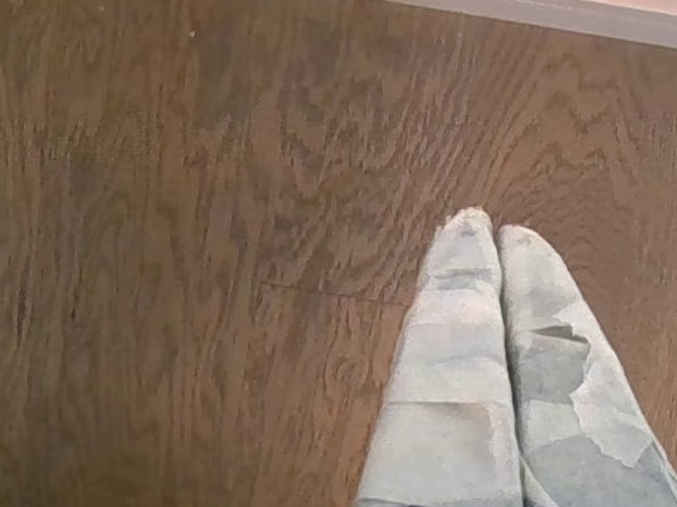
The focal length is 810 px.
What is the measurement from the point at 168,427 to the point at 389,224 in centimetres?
22.7

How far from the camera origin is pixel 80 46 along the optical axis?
0.645 metres

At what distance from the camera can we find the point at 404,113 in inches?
24.36

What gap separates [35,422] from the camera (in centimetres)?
62.8

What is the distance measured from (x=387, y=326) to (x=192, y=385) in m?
0.154

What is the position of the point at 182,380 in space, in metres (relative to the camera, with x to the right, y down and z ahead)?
(-0.115, 0.097, 0.620)

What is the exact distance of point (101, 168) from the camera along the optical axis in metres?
0.637

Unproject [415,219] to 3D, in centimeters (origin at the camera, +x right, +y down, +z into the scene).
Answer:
(6.1, -2.5, 61.2)

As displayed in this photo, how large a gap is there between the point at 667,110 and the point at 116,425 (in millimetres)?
485

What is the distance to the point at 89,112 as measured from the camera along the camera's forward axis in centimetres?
64.1

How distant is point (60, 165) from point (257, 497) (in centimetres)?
29.4

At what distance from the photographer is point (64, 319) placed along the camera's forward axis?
0.631 metres

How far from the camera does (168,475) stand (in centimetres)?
61.6

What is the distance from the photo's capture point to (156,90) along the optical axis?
2.090 ft

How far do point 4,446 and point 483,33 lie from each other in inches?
18.95

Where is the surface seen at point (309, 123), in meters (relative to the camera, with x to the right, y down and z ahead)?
(-0.019, -0.098, 0.625)

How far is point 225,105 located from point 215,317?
0.162 meters

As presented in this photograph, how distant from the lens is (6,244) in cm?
63.9
